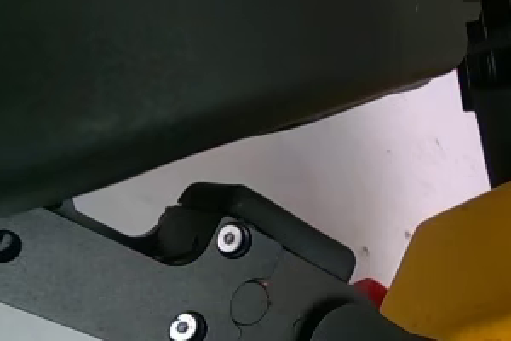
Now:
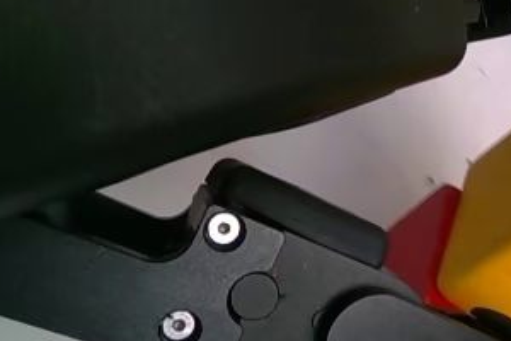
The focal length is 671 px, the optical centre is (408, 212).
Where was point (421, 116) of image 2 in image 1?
[368, 180]
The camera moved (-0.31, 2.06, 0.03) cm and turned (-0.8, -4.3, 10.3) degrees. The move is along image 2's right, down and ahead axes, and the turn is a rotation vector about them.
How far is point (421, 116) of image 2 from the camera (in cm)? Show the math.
Match in image 1: (368, 180)
Lens distortion: small
With the camera's turn undone = (368, 180) rotated by (0.8, 4.3, -10.3) degrees = (412, 174)
Parallax in y = 174 - 116 = 58 px
Pixels from centre = 174 - 212 = -38 px
Depth = (focal length * move down - pixels from centre * move ahead) / parallax = (671 * 2.06 - (-38) * 0.03) / 58 = (1382.26 - (-1.14)) / 58 = 1383.4 / 58 = 23.9 cm
